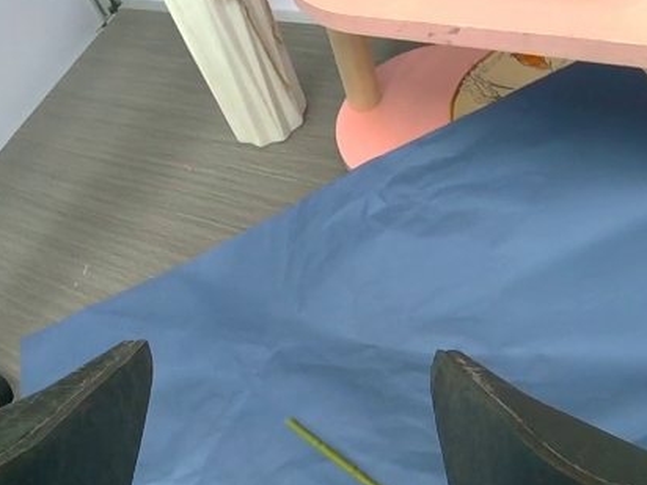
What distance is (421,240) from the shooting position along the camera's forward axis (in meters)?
0.463

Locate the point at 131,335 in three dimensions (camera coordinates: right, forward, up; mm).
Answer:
(-167, 522, -80)

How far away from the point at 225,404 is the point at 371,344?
0.122 meters

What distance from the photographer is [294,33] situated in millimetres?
716

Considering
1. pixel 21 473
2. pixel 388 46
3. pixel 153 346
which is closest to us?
pixel 21 473

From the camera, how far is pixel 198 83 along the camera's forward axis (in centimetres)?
71.1

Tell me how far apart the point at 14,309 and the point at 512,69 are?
504 millimetres

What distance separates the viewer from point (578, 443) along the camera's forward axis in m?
0.087

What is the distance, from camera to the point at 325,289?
488 millimetres

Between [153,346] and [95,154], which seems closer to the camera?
[153,346]

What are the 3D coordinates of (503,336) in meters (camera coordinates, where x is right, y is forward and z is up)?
(0.126, 0.434, -0.067)

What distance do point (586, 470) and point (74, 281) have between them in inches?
22.79

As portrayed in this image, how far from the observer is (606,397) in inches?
15.65

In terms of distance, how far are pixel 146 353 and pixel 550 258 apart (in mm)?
343

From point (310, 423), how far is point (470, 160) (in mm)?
227

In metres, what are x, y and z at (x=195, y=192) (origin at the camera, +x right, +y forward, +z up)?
(-0.127, 0.611, 0.049)

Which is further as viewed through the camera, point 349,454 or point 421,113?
point 421,113

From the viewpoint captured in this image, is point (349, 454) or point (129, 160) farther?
point (129, 160)

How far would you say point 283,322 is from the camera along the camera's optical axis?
491mm

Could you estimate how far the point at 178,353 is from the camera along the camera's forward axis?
0.499 metres

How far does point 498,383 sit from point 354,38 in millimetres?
440

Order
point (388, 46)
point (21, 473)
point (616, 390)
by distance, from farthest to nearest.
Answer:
point (388, 46)
point (616, 390)
point (21, 473)

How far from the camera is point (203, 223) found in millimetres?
584
